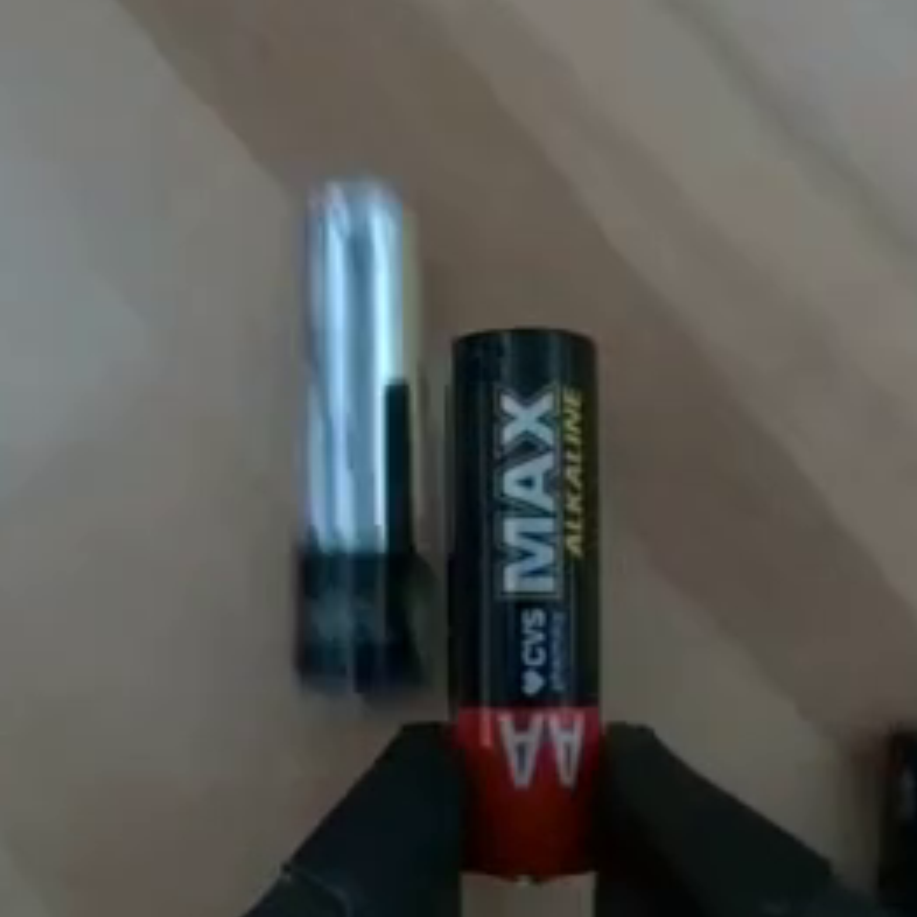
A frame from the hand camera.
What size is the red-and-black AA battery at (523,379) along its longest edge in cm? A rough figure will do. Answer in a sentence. My estimate is 5 cm.
